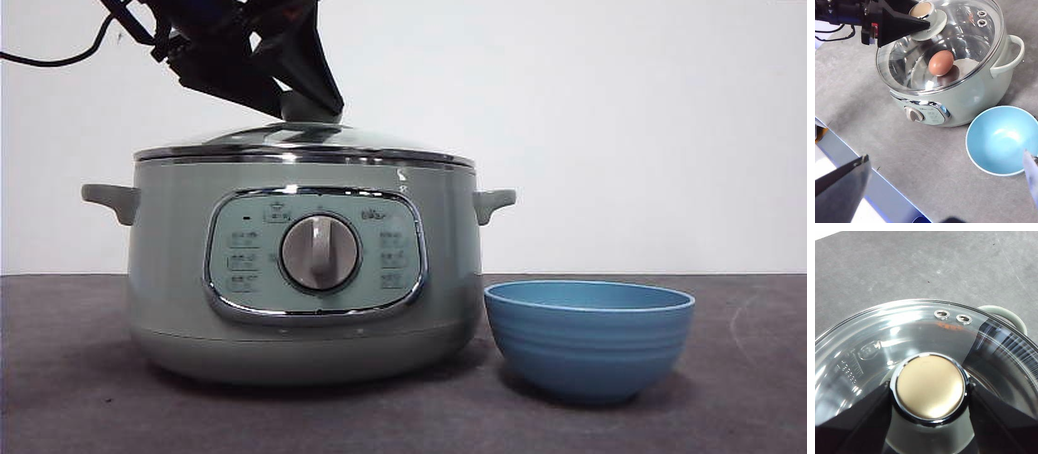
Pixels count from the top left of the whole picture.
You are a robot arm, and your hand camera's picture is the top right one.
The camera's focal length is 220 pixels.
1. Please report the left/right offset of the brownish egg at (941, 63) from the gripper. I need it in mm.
left by 14 mm
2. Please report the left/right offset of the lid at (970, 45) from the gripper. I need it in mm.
right by 46 mm
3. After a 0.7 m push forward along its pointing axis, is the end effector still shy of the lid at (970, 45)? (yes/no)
no
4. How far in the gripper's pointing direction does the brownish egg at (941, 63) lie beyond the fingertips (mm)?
326 mm
